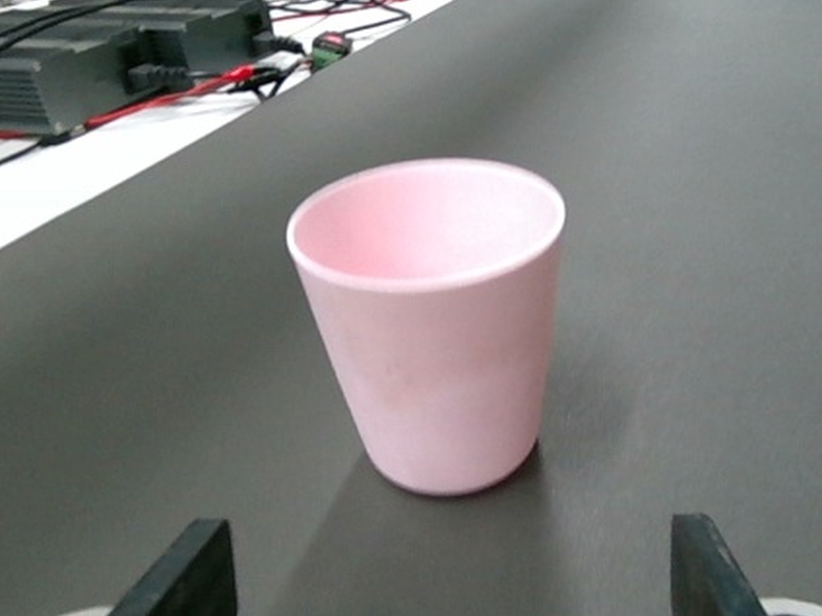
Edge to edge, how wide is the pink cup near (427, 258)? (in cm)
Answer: 6.5
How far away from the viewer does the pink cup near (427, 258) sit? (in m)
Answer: 0.240
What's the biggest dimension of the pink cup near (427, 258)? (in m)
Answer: 0.101
